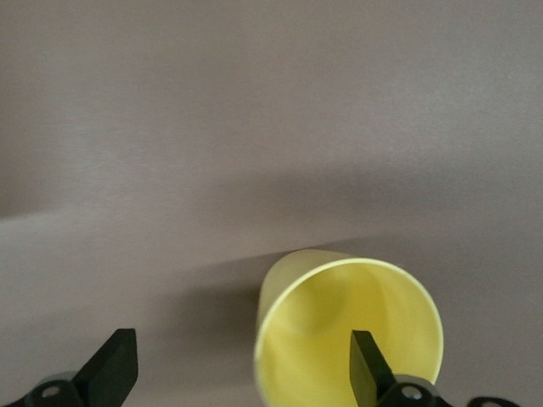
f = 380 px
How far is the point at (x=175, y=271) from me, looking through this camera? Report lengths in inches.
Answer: About 9 inches
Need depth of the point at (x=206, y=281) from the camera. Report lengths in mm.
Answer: About 223 millimetres
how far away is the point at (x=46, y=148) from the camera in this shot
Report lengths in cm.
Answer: About 21 centimetres
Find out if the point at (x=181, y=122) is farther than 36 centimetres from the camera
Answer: No
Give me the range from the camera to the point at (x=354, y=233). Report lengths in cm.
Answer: About 23 centimetres
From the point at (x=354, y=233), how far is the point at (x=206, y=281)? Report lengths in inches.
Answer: About 4 inches
